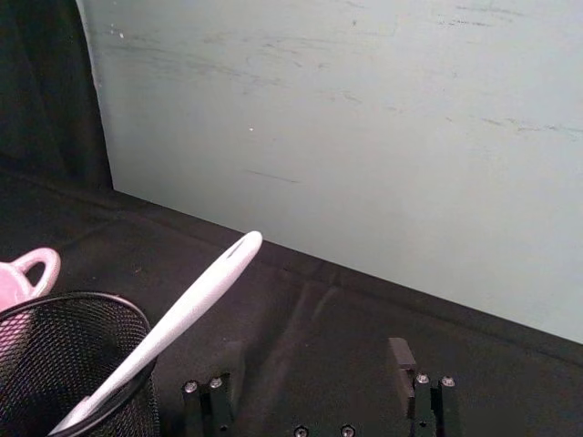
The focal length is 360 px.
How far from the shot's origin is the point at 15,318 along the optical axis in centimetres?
18.4

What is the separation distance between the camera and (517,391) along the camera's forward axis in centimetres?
28.9

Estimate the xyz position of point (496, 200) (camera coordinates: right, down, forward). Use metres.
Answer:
(0.351, -0.031, 0.608)

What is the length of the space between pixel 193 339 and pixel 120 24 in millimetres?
738

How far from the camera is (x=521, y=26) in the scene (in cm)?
50.1

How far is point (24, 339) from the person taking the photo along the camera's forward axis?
0.622ft

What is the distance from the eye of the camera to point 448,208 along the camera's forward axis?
2.119 ft

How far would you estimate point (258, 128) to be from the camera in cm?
73.0

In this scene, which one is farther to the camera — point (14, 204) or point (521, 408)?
point (14, 204)

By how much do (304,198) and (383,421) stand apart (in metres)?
0.535

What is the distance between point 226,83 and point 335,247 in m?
0.407

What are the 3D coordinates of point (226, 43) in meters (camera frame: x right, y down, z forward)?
(-0.123, -0.335, 0.680)

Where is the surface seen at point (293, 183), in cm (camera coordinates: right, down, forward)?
(0.6, -7.4, 75.2)

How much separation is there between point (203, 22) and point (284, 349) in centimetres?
63.5

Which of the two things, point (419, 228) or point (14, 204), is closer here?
point (14, 204)

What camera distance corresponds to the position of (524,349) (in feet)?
1.071

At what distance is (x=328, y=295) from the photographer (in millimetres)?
368

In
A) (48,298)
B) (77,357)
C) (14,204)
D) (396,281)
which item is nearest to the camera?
(48,298)

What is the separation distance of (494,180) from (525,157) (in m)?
0.057

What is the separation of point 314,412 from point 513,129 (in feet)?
1.720

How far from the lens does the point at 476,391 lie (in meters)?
0.287

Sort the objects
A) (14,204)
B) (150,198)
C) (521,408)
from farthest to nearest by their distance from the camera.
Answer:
(150,198)
(14,204)
(521,408)

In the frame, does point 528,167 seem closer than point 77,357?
No
